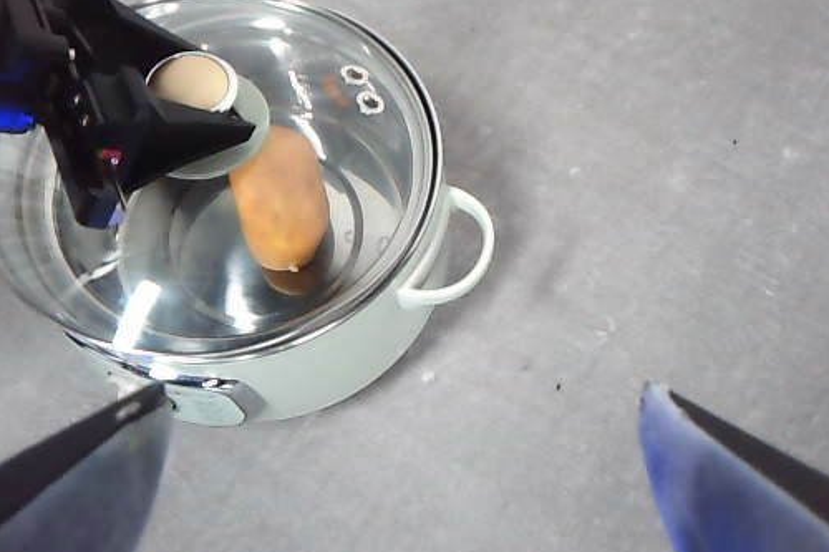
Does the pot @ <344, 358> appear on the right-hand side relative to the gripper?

nope

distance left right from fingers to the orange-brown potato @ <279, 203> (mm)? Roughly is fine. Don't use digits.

left: seventy-four millimetres

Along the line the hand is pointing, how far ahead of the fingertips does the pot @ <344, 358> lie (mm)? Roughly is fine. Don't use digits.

two hundred forty-six millimetres

